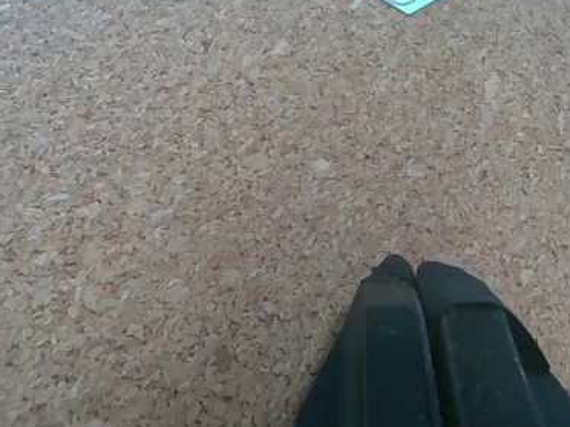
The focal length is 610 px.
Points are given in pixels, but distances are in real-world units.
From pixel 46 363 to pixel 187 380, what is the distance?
0.073 ft

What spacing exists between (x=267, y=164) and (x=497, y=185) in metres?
0.046

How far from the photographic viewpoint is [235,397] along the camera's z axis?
0.095 metres

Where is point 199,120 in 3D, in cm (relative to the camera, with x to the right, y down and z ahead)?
(-1.7, -1.9, 12.9)

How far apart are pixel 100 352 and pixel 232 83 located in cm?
6.4

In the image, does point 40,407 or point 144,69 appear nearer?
point 40,407

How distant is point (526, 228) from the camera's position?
11.2cm

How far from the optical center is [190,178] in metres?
0.120

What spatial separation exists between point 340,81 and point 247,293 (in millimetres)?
56

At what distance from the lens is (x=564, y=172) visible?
0.120 metres

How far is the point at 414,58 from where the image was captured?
0.140 meters

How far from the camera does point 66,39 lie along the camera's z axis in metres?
0.144

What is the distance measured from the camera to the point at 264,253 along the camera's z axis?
0.361 feet

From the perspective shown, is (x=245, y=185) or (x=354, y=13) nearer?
(x=245, y=185)

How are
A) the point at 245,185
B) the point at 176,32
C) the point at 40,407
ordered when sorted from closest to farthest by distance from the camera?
the point at 40,407 < the point at 245,185 < the point at 176,32

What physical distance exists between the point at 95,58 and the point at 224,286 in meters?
0.065

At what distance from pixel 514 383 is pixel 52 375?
71 mm

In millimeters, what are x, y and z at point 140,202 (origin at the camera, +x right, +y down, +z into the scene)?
(-27, -2, 117)

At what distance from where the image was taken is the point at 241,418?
93 millimetres

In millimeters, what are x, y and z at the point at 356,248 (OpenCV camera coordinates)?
(13, 7, 110)

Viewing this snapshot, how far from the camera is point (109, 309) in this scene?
0.104m

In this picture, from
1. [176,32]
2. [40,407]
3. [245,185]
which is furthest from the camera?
[176,32]

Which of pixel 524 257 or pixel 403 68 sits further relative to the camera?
pixel 403 68
